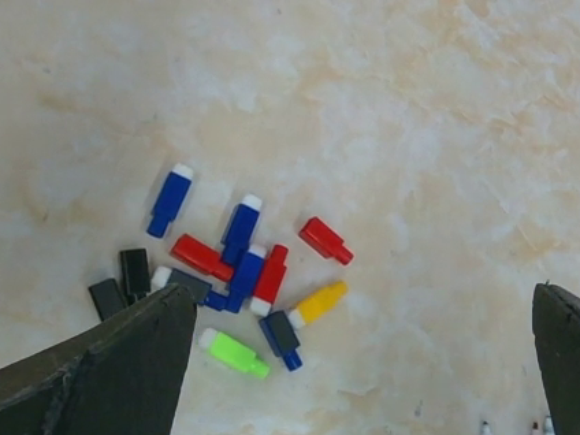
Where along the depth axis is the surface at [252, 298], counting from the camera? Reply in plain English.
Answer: From the lens, the surface at [252, 298] is about 0.330 m away.
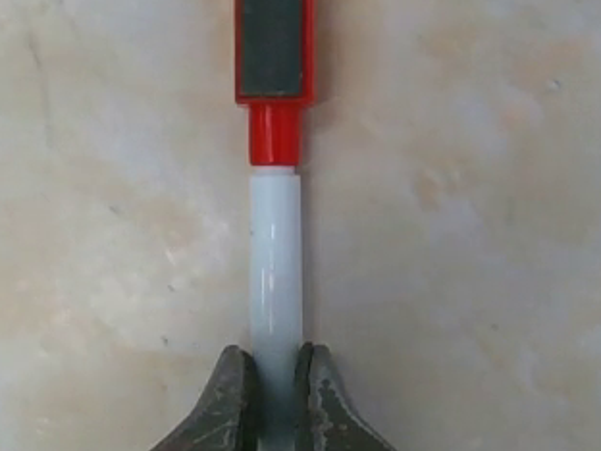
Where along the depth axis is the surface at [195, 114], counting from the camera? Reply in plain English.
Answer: From the lens, the surface at [195, 114] is about 0.151 m away.
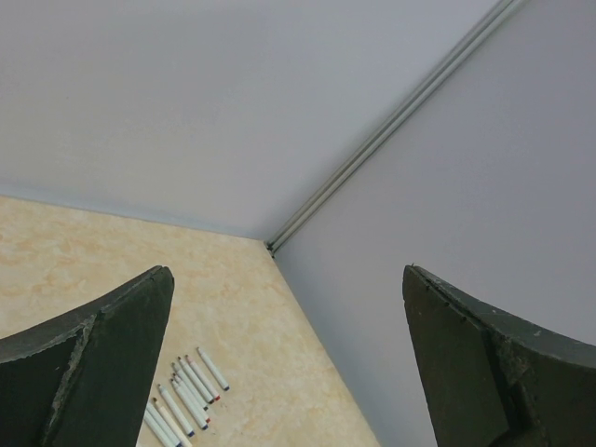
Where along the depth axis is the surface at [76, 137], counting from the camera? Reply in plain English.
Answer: From the lens, the surface at [76, 137] is about 0.612 m away.
